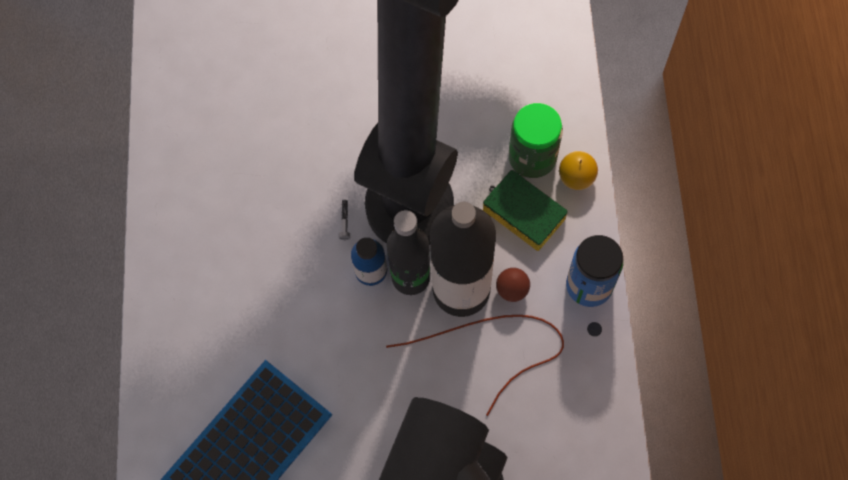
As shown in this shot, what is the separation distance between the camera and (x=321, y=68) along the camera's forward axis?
1.866 m

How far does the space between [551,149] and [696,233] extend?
39.17 inches

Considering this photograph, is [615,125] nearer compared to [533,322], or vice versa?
[533,322]

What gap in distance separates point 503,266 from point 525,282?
68mm

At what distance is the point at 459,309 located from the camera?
66.01 inches

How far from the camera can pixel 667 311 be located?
261.8 cm

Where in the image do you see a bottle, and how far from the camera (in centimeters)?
(408, 255), 158.0 centimeters

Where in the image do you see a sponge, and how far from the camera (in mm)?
(524,210), 1735 mm

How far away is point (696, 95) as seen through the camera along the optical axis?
250.6cm

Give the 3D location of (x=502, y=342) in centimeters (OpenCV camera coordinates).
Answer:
(11.7, 15.3, 169.6)

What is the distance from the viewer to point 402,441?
1383 mm

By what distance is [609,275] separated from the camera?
1.592 metres

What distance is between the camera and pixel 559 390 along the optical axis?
1669 mm

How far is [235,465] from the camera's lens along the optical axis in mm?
1624

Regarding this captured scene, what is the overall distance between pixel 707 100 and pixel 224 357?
1.244m

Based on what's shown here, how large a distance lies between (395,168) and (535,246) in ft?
0.966

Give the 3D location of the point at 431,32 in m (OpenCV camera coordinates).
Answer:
(0.009, -0.235, 1.290)

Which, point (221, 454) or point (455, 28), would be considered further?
point (455, 28)

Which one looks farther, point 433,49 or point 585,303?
point 585,303
